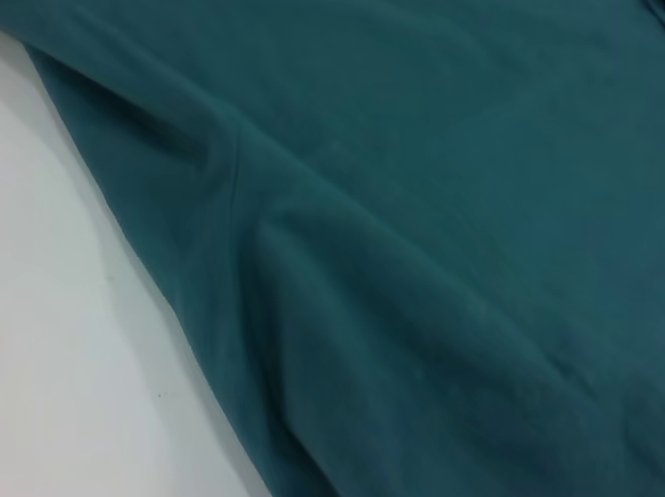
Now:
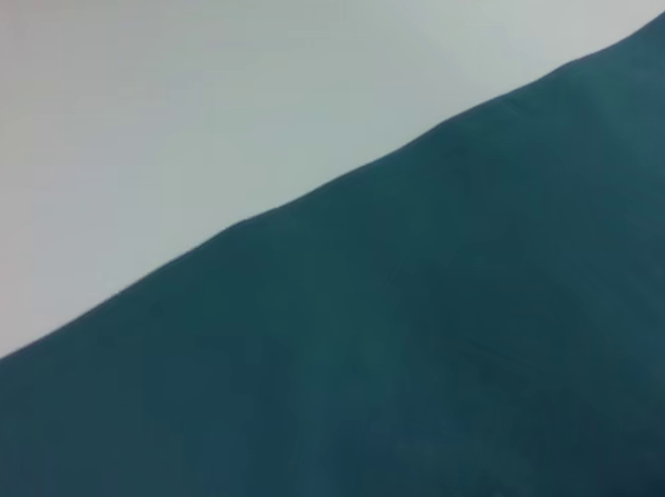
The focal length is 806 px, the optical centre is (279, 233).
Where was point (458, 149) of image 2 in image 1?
out of view
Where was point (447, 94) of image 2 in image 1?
out of view
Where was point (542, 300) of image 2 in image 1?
out of view
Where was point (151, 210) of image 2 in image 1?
out of view
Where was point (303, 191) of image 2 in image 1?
out of view
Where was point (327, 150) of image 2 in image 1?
out of view
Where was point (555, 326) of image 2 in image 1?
out of view
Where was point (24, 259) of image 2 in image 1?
out of view
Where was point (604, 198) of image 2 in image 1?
out of view
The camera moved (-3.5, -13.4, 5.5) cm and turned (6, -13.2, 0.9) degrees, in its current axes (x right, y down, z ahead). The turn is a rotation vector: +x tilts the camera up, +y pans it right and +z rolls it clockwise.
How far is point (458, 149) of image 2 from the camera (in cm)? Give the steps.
Same point in image 1: out of view, so can't triangulate
Estimated depth ≈ 44.9 cm
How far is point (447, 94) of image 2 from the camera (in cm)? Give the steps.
Same point in image 1: out of view, so can't triangulate
Estimated depth ≈ 48.9 cm
